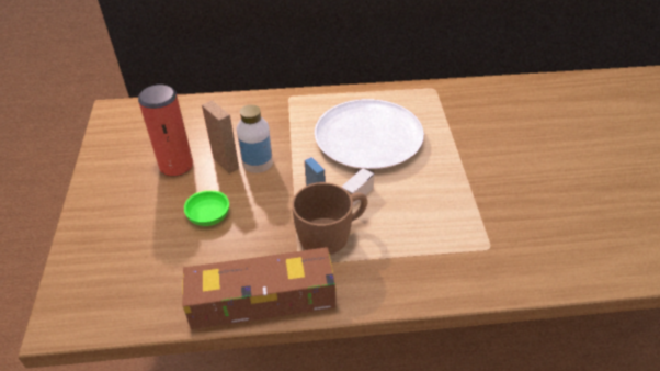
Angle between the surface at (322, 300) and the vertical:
0°
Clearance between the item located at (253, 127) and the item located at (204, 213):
70 mm
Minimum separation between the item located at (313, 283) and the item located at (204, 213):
105 mm
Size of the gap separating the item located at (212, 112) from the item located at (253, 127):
6 mm
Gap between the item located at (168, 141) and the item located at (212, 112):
30 mm
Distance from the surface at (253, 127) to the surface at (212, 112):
62 mm
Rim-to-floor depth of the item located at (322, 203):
63 mm
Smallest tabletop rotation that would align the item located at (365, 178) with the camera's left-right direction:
50°
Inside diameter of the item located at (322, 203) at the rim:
75 mm
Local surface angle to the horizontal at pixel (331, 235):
87°
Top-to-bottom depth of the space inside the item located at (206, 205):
12 mm
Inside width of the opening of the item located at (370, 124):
172 mm
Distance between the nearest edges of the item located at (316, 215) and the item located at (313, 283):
22 mm
